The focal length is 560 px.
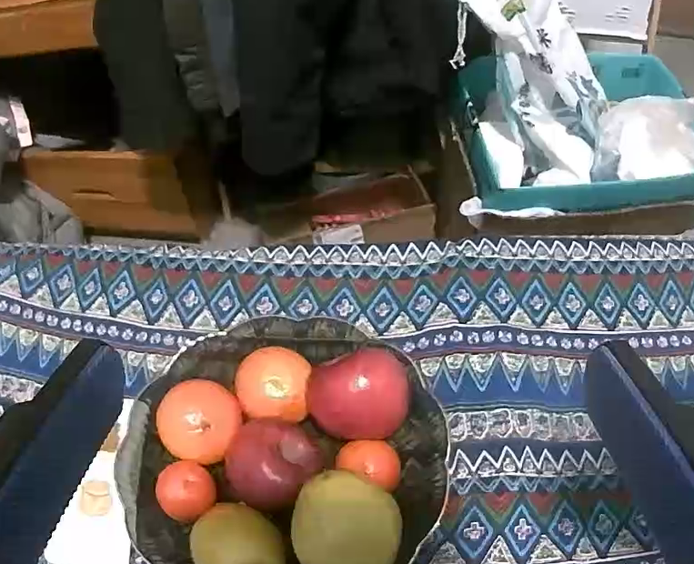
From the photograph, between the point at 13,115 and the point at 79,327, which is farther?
the point at 13,115

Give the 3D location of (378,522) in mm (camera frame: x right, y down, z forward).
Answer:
(19, 148, 319)

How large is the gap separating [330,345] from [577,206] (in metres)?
0.365

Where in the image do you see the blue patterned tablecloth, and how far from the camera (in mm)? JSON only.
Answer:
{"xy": [538, 478], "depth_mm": 384}

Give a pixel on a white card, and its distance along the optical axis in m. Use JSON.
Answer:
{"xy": [86, 514], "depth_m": 0.388}

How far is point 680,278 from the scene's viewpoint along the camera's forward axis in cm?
48.2

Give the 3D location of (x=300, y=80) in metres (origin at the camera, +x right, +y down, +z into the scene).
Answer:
(-0.055, -0.232, 0.615)

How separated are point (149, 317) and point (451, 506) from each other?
31.7 centimetres

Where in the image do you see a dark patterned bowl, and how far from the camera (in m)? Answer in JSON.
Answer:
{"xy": [438, 440], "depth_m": 0.375}

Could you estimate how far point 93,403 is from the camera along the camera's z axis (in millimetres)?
98

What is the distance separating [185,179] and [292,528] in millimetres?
714

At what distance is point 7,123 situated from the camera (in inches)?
31.64

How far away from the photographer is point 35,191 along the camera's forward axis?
925 mm

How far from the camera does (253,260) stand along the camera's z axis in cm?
52.6

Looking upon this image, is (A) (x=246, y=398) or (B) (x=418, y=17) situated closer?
(A) (x=246, y=398)

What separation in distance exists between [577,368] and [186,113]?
562 mm

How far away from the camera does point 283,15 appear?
0.536 m

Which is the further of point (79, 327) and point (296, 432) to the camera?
point (79, 327)

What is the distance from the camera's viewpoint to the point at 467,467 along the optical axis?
392mm

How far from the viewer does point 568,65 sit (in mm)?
690
